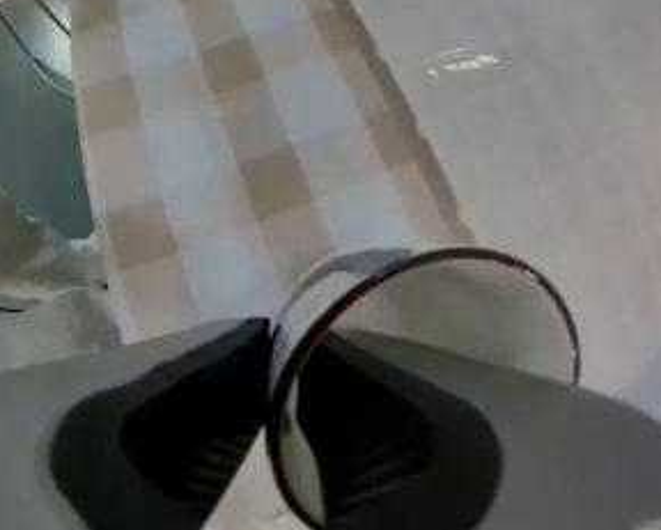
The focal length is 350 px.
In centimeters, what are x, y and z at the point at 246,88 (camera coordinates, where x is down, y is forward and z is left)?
(-9.3, 16.3, 4.4)

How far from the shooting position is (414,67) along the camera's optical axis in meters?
0.175

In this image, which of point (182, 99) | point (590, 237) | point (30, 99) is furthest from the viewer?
point (30, 99)

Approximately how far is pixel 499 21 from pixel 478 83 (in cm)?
5.6

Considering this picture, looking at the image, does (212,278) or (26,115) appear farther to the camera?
(26,115)

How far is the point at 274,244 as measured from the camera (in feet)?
0.549

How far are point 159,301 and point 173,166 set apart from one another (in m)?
0.068

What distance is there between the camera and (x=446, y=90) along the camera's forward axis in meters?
0.178

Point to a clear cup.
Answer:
[423,322]

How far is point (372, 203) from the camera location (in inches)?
6.84

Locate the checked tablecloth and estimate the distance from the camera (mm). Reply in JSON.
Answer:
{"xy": [226, 72], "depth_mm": 161}

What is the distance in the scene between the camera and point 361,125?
6.79 inches

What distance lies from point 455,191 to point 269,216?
9.8 cm

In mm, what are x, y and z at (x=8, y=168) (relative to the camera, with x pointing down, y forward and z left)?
(-213, 722, 922)

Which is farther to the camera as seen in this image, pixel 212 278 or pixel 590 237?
pixel 590 237

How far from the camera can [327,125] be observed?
0.170m

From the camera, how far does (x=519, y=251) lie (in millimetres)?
184

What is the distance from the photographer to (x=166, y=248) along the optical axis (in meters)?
0.160

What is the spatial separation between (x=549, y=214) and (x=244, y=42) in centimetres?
20.2
